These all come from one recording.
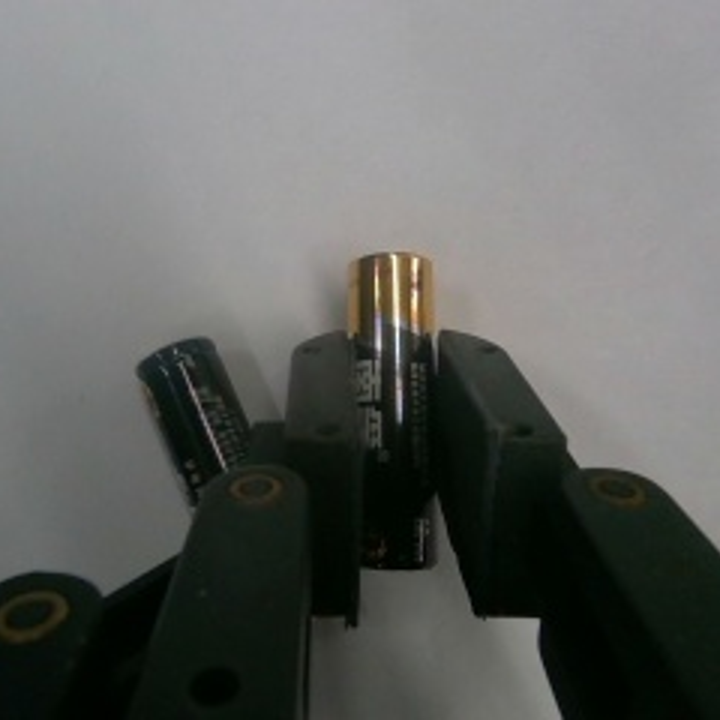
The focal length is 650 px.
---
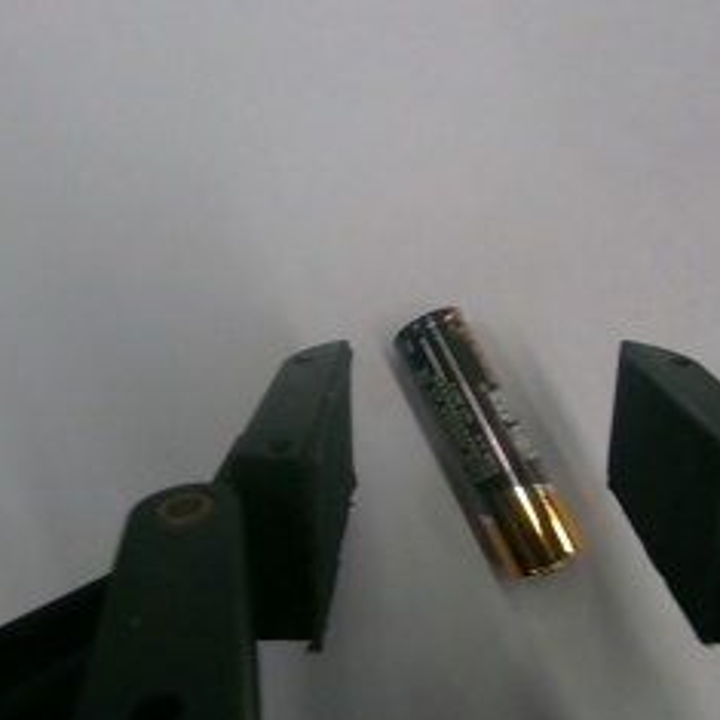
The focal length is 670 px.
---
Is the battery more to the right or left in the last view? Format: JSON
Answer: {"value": "right"}
